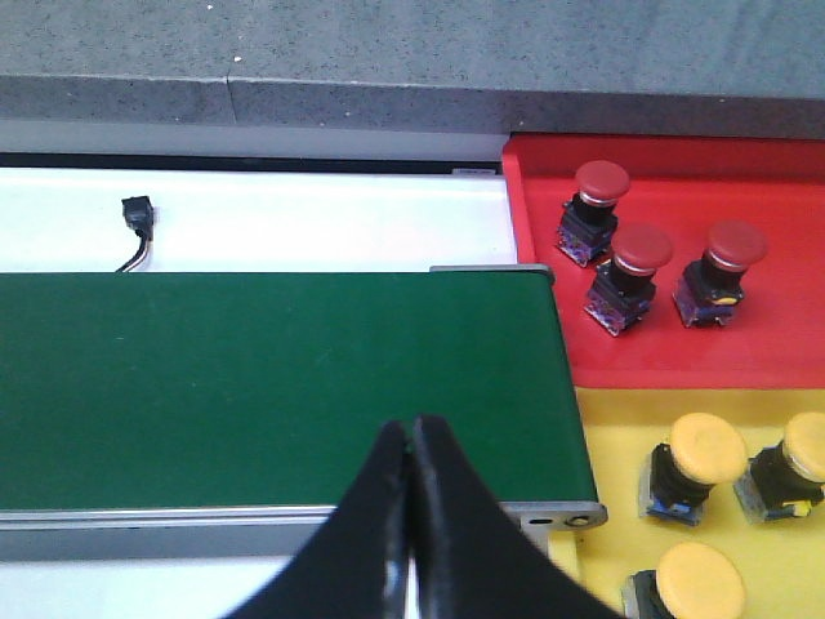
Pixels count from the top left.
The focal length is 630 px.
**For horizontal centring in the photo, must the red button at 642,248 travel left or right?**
left

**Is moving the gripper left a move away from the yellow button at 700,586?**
yes

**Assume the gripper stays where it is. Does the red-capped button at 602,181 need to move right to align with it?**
no

